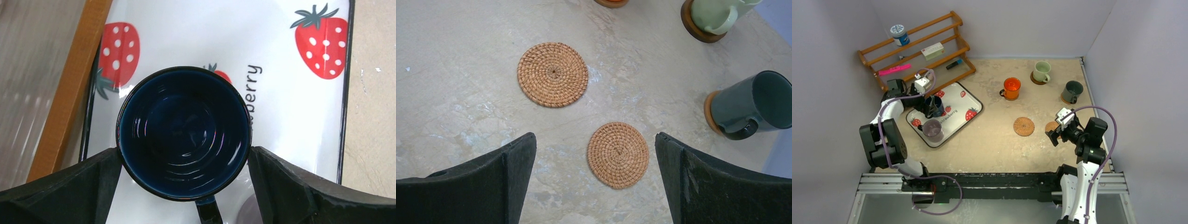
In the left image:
[request] what is the distance from camera to the strawberry tray at (294, 118) minus the distance to the dark blue cup at (184, 133)
A rough figure will do.
[reply] 3 inches.
[request] what is the distance from camera to point (32, 47) minus the distance to point (17, 194)
A rough figure will do.
[reply] 6 inches.
[request] Calculate the distance from the strawberry tray at (294, 118) to the dark blue cup at (184, 133). A rough figure will do.
[reply] 5 inches.
[request] distance from camera to point (246, 74)? A rough figure will do.
[reply] 9 inches.
[request] What distance separates point (308, 163) from the camera? A rough figure will do.
[reply] 9 inches.
